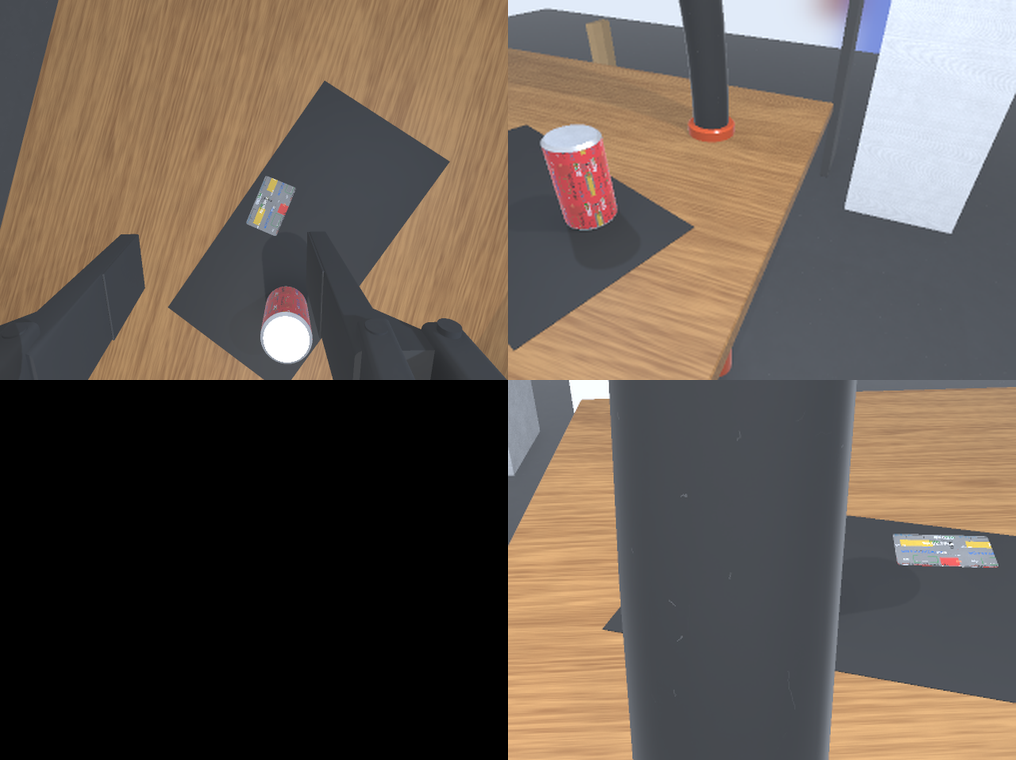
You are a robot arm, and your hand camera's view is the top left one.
Which is closer to where the photo was taken from, the can seen at column 285, row 326 or the card seen at column 271, row 206?
Answer: can
Is it point column 4, row 176 or point column 234, row 60 that's closer to the camera?
Answer: point column 234, row 60
Give me the direct distance from the card seen at column 271, row 206 to the can seen at column 285, row 326. Give it in centimetres. Roughly is fine. Digits only.
Answer: 19
What's the range from the camera to point column 382, row 42 (centimetres)? Roughly is fine. Digits only.
Answer: 52
